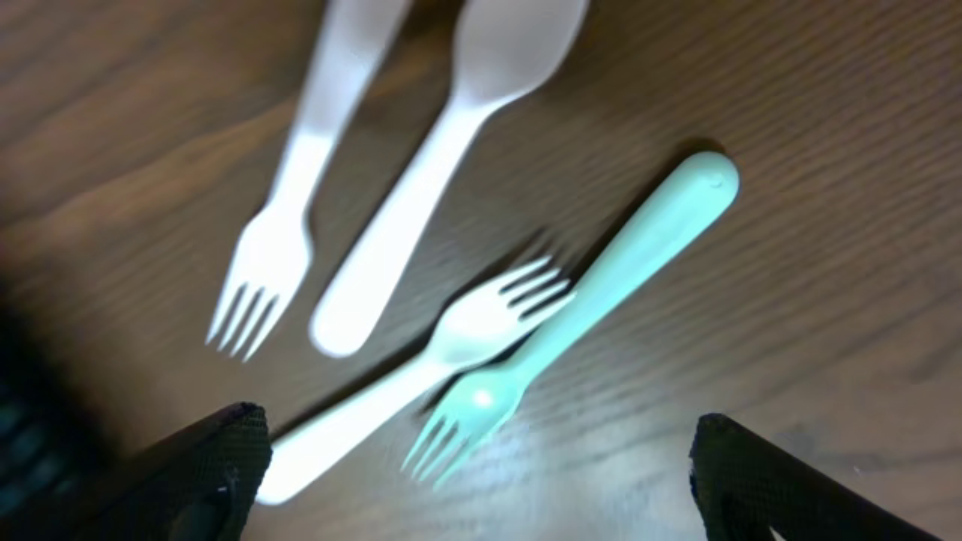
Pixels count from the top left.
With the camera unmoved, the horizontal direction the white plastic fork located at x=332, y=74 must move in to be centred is right.
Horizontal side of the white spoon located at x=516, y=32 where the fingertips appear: left
